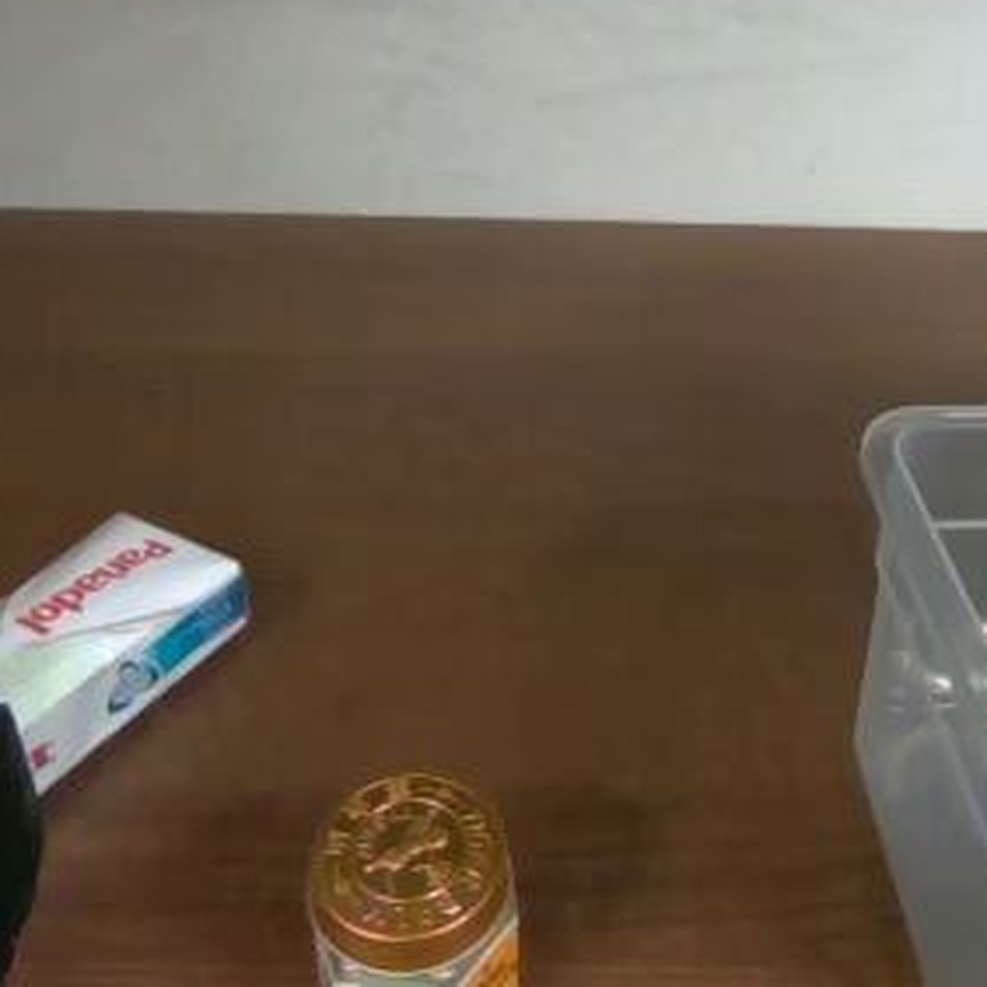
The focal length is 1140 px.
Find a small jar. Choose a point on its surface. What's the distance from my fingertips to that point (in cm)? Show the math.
Where the fingertips would meet: pixel (586, 762), depth ≈ 9.5 cm
Small jar: pixel (418, 918), depth ≈ 21.4 cm
Ahead = object depth - fingertip depth = 21.4 - 9.5 = 11.9 cm
Right of the fingertips ≈ -3.3 cm
Down from the fingertips ≈ 7.2 cm
Straight-line distance = √(ahead² + right² + down²) = √(11.9² + (-3.3)² + 7.2²) = 14.3 cm
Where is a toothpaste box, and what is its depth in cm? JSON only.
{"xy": [120, 617], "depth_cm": 31.1}
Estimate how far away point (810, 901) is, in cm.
27.5
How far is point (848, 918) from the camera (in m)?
0.272
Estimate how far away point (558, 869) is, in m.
0.280
